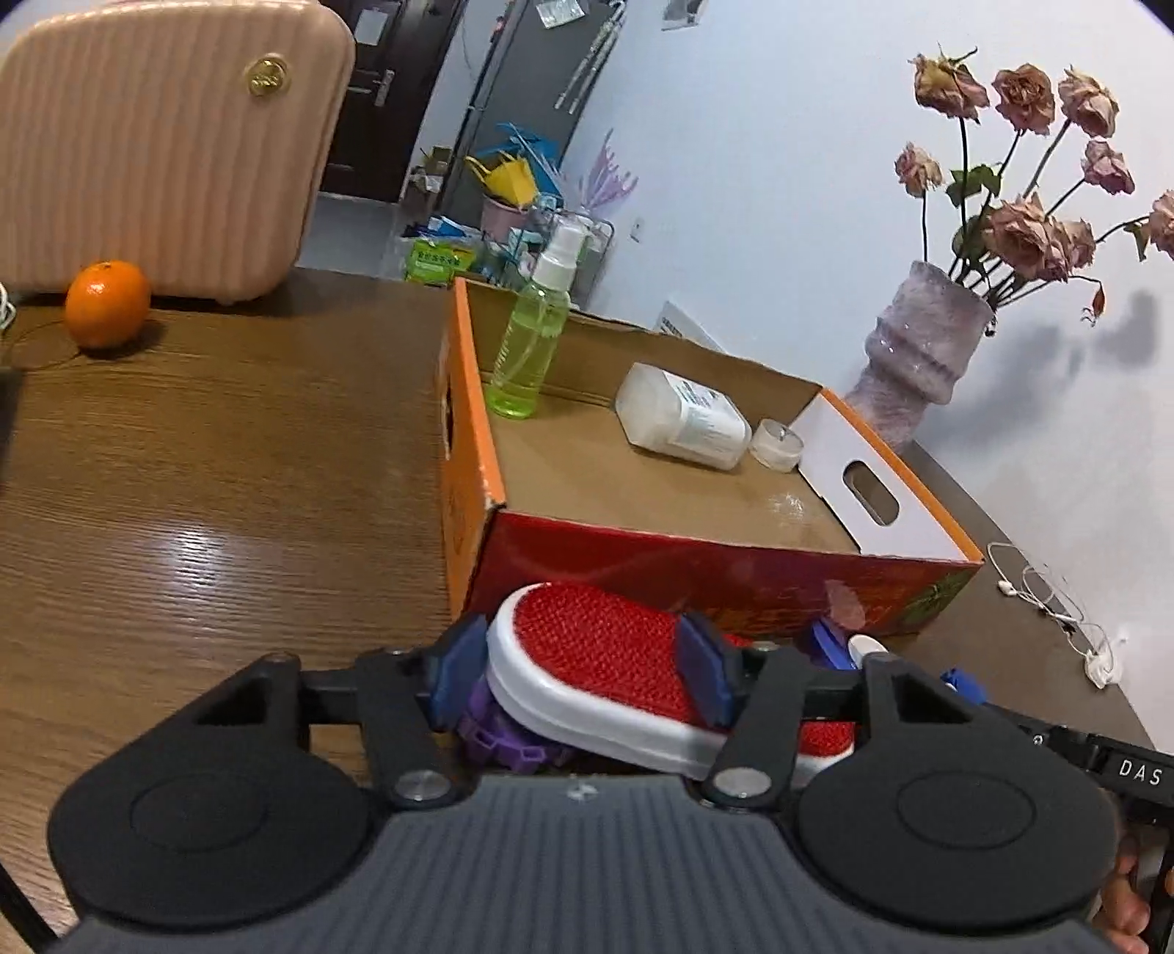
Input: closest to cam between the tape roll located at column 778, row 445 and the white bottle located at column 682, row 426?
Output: the white bottle
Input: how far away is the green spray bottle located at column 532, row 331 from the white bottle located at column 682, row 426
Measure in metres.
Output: 0.117 m
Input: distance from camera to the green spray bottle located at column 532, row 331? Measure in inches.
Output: 12.4 in
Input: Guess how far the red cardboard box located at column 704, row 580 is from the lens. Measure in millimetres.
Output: 204 mm
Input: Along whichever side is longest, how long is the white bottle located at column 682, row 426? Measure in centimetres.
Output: 10.1 cm
